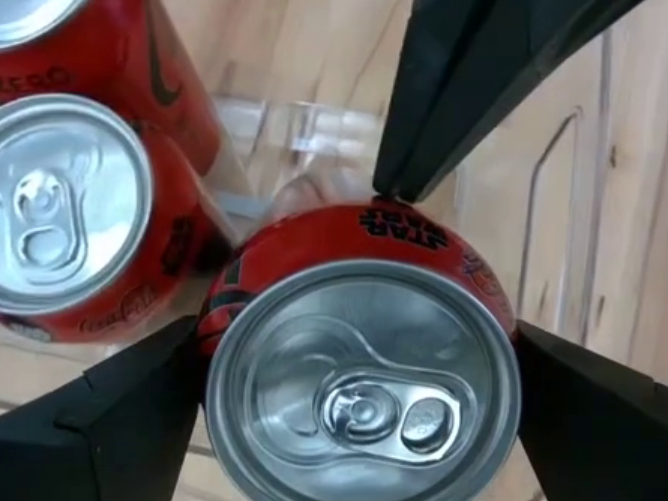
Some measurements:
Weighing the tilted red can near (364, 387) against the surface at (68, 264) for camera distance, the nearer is the tilted red can near (364, 387).
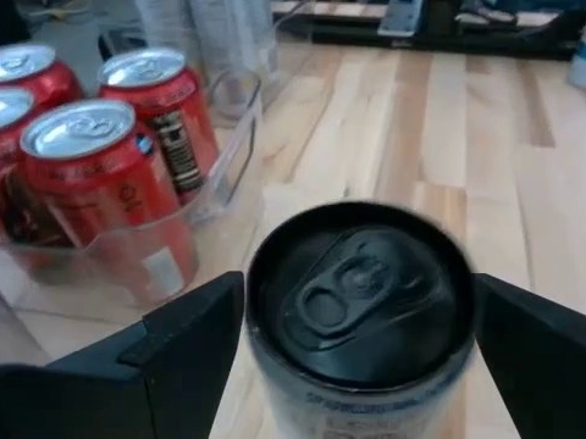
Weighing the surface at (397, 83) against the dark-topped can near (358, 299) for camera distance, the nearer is the dark-topped can near (358, 299).
